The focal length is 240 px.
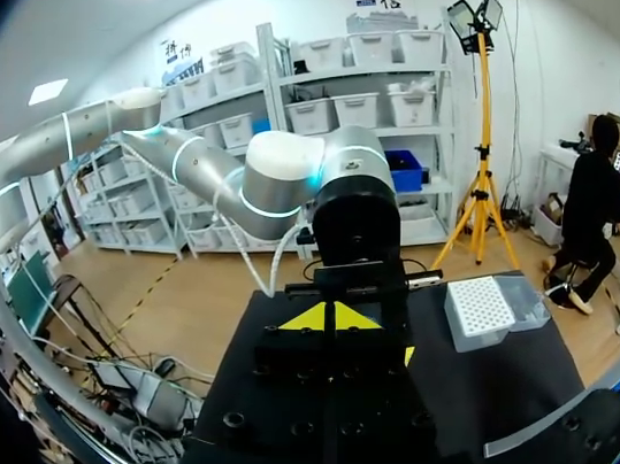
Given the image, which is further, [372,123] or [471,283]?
[372,123]

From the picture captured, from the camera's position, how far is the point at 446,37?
3.182ft

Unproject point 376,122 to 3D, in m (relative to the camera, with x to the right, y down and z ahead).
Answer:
(0.452, -0.758, 1.510)

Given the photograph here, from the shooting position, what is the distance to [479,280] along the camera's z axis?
1.246ft

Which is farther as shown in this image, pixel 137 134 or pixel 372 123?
pixel 372 123

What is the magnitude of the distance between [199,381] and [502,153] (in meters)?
2.91

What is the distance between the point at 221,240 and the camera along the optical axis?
6.780 feet

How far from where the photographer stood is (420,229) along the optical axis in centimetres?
168.3

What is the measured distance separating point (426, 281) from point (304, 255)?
1.79 metres

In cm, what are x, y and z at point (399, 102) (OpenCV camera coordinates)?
(53.0, -77.8, 124.0)

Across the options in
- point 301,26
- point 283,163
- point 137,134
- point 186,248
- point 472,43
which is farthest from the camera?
point 186,248

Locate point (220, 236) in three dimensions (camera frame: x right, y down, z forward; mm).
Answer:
(-791, 42, 2040)

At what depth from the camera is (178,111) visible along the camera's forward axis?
1568 millimetres

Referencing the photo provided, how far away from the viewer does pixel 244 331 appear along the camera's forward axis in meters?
0.48

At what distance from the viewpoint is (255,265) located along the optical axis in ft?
6.57

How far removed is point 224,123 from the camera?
1576 millimetres

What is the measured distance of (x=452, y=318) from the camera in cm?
36.7

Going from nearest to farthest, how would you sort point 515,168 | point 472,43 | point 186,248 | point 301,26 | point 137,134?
point 137,134
point 472,43
point 301,26
point 515,168
point 186,248

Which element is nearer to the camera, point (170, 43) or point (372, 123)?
point (372, 123)

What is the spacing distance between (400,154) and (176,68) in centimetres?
239.0

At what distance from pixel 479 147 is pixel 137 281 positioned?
3.18 metres

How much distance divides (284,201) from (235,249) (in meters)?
1.89

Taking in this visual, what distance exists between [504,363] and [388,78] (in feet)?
6.23
